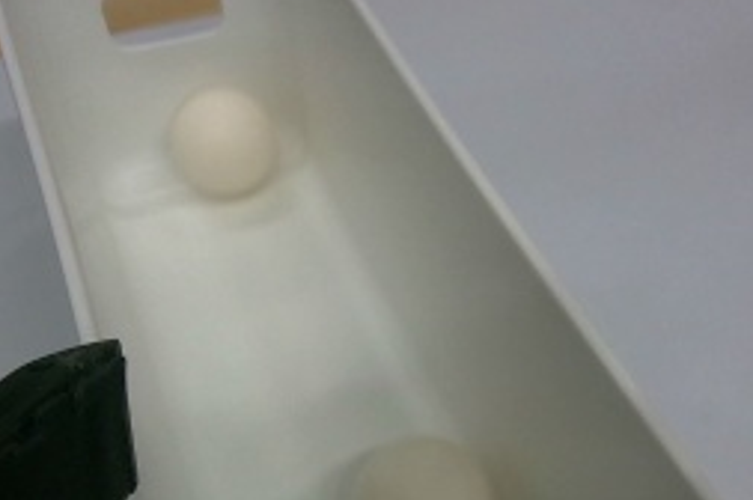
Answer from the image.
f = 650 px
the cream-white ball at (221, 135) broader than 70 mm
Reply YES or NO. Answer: NO
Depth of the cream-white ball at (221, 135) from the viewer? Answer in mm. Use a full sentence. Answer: Relative to the camera, the cream-white ball at (221, 135) sits at a depth of 263 mm.
